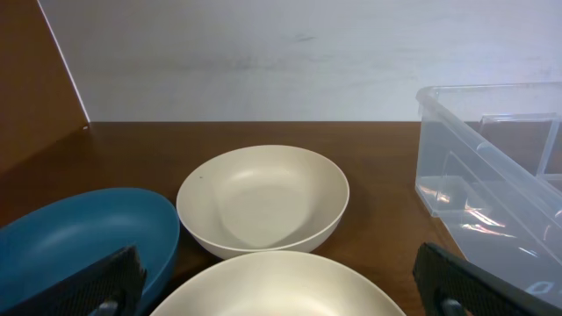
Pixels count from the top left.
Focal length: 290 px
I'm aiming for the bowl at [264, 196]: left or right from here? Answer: The answer is left.
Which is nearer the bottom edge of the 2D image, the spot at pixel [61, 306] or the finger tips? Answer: The spot at pixel [61, 306] is closer to the bottom edge than the finger tips.
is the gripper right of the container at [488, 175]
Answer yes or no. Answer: no
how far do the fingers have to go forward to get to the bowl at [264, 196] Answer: Approximately 10.4 in.
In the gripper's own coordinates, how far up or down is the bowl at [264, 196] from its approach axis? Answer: The up/down move of the end effector in its own frame that lines it up with the bowl at [264, 196] is 5.9 in down.
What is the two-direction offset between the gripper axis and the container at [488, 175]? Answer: Go 6.8 in to the right and 1.8 in down.
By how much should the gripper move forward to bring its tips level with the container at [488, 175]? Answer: I'd say 5.3 in.
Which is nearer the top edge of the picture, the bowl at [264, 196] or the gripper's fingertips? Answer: The bowl at [264, 196] is closer to the top edge than the gripper's fingertips.
